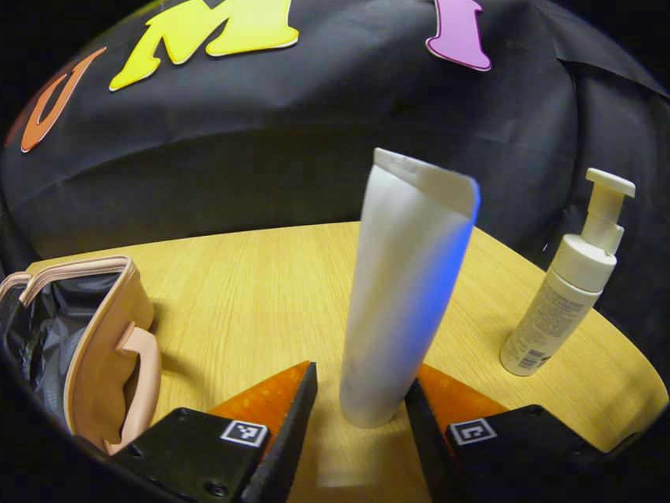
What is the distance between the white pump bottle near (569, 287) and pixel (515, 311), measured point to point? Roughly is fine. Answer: 13 centimetres
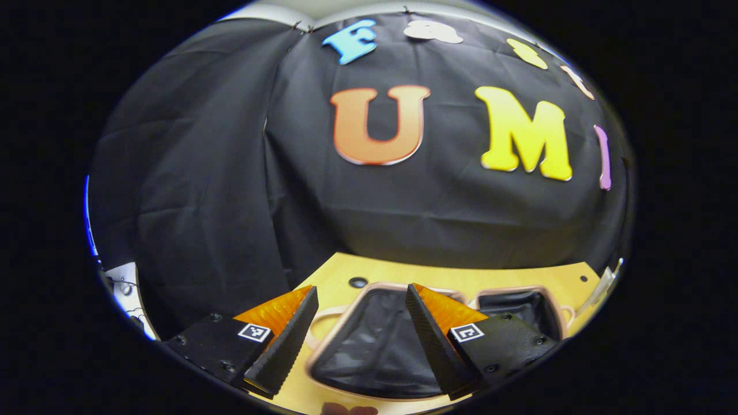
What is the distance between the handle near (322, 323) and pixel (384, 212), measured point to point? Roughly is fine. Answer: 38 centimetres
